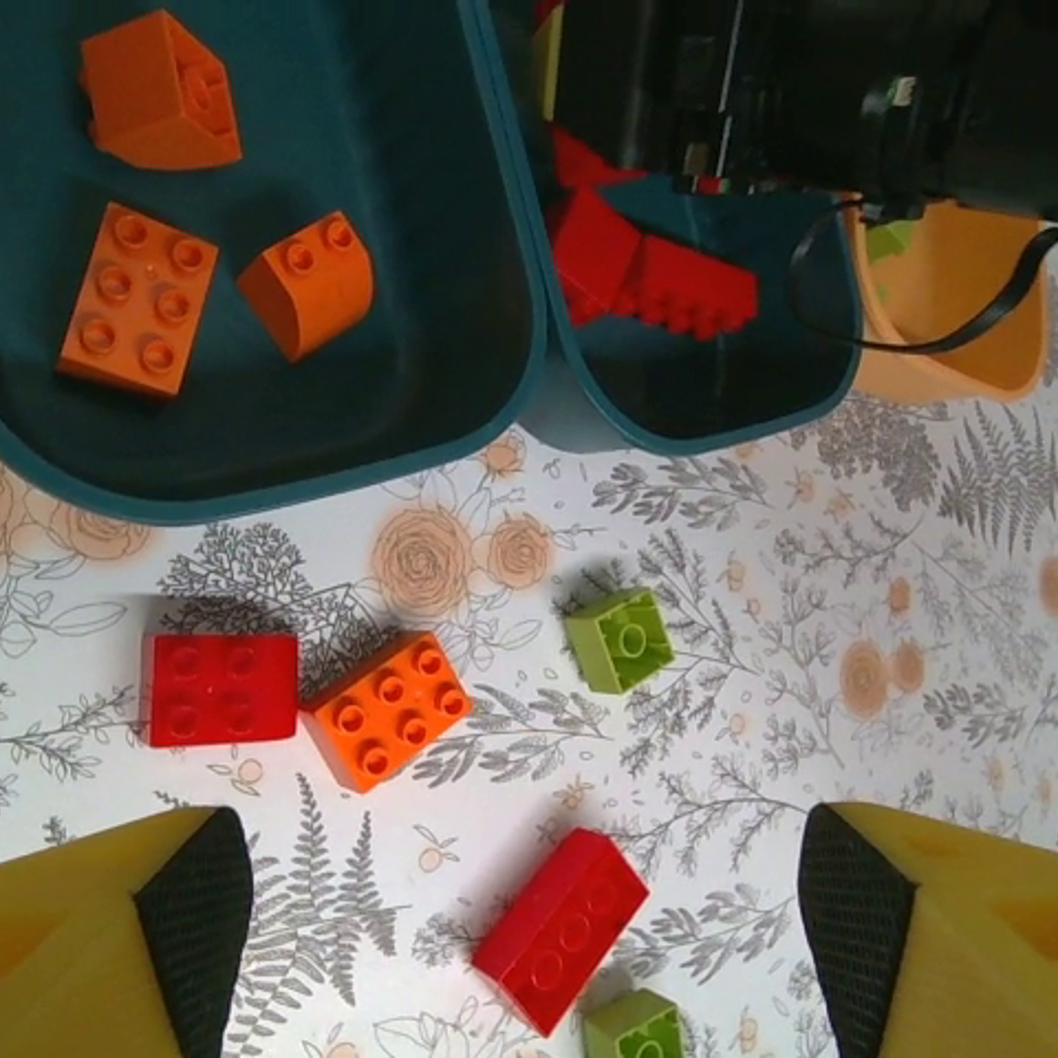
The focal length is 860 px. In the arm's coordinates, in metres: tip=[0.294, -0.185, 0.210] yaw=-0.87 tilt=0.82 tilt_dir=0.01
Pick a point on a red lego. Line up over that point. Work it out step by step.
Red lego: at (560, 929)
Where the gripper would land: (161, 735)
Gap right in the image ~ 0.135 m
Gap up in the image ~ -0.074 m
Image right, in the arm's axes = (cos(yaw), sin(yaw)) = (cos(-0.87), sin(-0.87)) = (0.645, -0.764)
Image up, in the arm's axes = (-sin(yaw), cos(yaw)) = (0.764, 0.645)
Move = gap right * image right + gap up * image up = 0.135 * (0.645, -0.764) + (-0.074) * (0.764, 0.645) = (0.031, -0.151) m
New position = tip + move = (0.294, -0.185) + (0.031, -0.151) = (0.325, -0.336) m
Distance to move = sqrt(0.031**2 + (-0.151)**2) = 0.154 m
Already lined up (within 0.02 m)? 0.154 >= 0.02, so no
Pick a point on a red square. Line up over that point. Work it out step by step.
Red square: at (219, 691)
Where the gripper would land: (161, 735)
Gap right in the image ~ 0.015 m
Gap up in the image ~ 0.012 m
Image right, in the arm's axes = (cos(yaw), sin(yaw)) = (cos(-0.87), sin(-0.87)) = (0.645, -0.764)
Image up, in the arm's axes = (-sin(yaw), cos(yaw)) = (0.764, 0.645)
Move = gap right * image right + gap up * image up = 0.015 * (0.645, -0.764) + 0.012 * (0.764, 0.645) = (0.019, -0.004) m
New position = tip + move = (0.294, -0.185) + (0.019, -0.004) = (0.313, -0.189) m
Distance to move = sqrt(0.019**2 + (-0.004)**2) = 0.019 m
Already lined up (within 0.02 m)? 0.019 < 0.02, so yes
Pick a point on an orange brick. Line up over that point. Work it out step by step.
Orange brick: at (393, 710)
Where the gripper would land: (161, 735)
Gap right in the image ~ 0.071 m
Gap up in the image ~ 0.005 m
Image right, in the arm's axes = (cos(yaw), sin(yaw)) = (cos(-0.87), sin(-0.87)) = (0.645, -0.764)
Image up, in the arm's axes = (-sin(yaw), cos(yaw)) = (0.764, 0.645)
Move = gap right * image right + gap up * image up = 0.071 * (0.645, -0.764) + 0.005 * (0.764, 0.645) = (0.050, -0.051) m
New position = tip + move = (0.294, -0.185) + (0.050, -0.051) = (0.344, -0.236) m
Distance to move = sqrt(0.050**2 + (-0.051)**2) = 0.071 m
Already lined up (within 0.02 m)? 0.071 >= 0.02, so no
